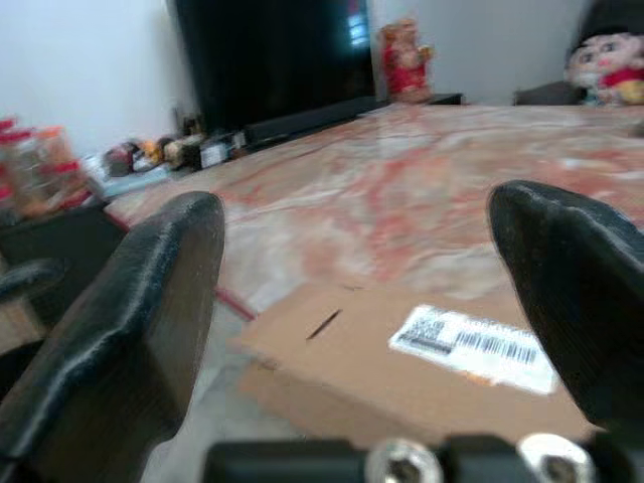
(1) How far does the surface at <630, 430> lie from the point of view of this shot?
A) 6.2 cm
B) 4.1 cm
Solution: A)
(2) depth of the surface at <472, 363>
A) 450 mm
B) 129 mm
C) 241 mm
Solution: C)
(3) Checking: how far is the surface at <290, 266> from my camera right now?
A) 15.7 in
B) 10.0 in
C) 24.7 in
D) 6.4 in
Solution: A)
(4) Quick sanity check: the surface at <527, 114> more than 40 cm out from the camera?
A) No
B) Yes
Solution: B)
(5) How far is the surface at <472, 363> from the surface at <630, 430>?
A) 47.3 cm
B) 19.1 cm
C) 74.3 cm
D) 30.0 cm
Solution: B)
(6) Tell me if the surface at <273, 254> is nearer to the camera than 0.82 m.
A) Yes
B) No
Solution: A)
